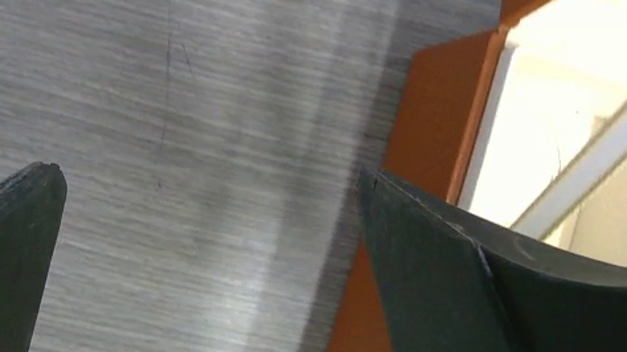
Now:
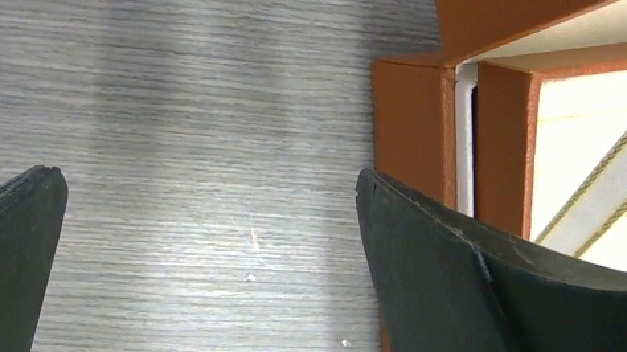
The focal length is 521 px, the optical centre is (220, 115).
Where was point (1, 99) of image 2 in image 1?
[196, 157]
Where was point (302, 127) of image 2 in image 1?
hidden
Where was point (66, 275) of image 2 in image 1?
[224, 346]
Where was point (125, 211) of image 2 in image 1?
[293, 286]
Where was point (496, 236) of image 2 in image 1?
on the gripper
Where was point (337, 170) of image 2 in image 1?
hidden
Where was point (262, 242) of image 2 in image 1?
hidden
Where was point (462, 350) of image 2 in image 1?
on the gripper
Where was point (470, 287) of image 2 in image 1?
on the gripper
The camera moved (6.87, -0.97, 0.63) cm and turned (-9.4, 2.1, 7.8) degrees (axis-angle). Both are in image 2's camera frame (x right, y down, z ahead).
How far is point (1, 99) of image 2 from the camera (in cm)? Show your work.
Match in image 1: (196, 157)
Lens distortion: small
Without the rotation = (196, 157) rotated by (9.4, -2.1, -7.8) degrees = (177, 76)
Shift in x = 177 - 1 = 176 px
Pixels from centre = 177 - 220 = -43 px
Depth = (focal length × move right - pixels from centre × move ahead) / shift = (521 × 6.87 - (-43) × 0.63) / 176 = (3579.27 - (-27.09)) / 176 = 3606.36 / 176 = 20.5 cm
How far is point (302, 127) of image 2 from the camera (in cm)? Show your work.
Match in image 1: hidden, so can't triangulate
Depth ≈ 21.9 cm
